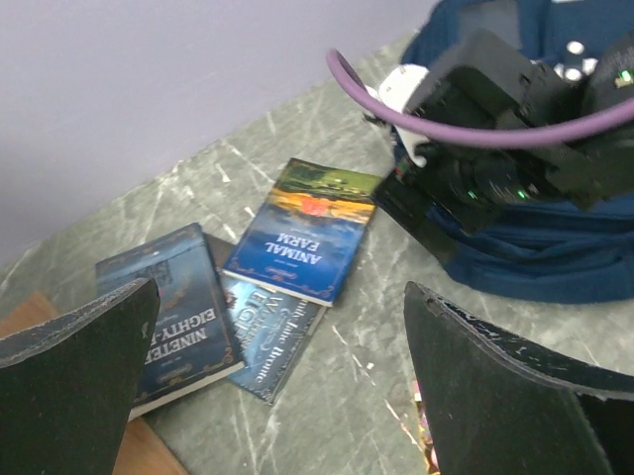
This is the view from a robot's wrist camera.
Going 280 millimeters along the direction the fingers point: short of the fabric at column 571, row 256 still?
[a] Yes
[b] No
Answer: [b]
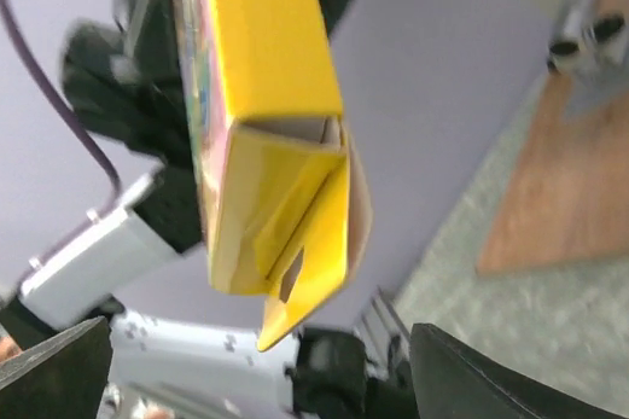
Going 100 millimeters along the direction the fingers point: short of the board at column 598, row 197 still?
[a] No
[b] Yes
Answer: [b]
